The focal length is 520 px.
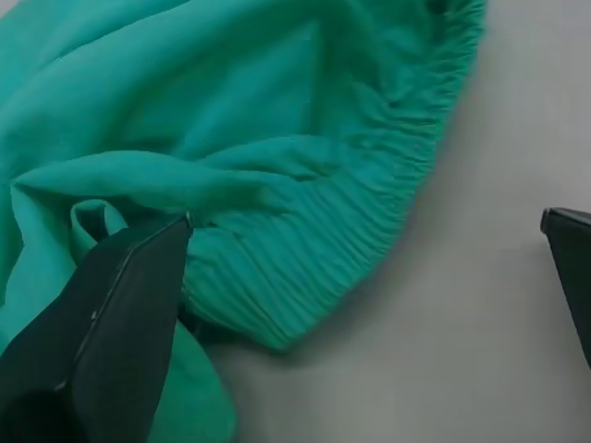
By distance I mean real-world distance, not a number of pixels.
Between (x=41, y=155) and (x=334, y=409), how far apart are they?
3.44 inches

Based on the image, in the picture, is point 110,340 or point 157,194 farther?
point 157,194

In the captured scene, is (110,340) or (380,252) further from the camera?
(380,252)

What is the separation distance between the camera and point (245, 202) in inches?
4.18

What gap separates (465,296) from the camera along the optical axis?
0.329ft

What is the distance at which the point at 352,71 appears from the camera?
11.1 centimetres

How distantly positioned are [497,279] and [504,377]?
1.8cm

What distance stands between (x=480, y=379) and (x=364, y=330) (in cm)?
2.4

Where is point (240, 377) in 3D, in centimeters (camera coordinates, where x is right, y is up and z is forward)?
(-1.2, -3.3, 11.3)

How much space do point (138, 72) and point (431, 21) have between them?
0.067 meters

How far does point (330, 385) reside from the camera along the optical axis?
10.7 centimetres

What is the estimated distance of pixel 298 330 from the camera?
0.105 m

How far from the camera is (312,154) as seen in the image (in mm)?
106

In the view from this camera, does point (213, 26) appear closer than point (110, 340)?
No

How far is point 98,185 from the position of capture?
0.357ft

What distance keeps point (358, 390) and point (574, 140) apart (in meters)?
0.066

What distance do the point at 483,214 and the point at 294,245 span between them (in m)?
0.038

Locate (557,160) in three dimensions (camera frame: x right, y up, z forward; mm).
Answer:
(52, 12, 100)

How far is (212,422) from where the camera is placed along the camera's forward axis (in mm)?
100

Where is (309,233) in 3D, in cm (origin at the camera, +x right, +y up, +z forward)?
(0.3, -0.2, 10.4)

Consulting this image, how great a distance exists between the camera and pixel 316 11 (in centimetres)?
10.8
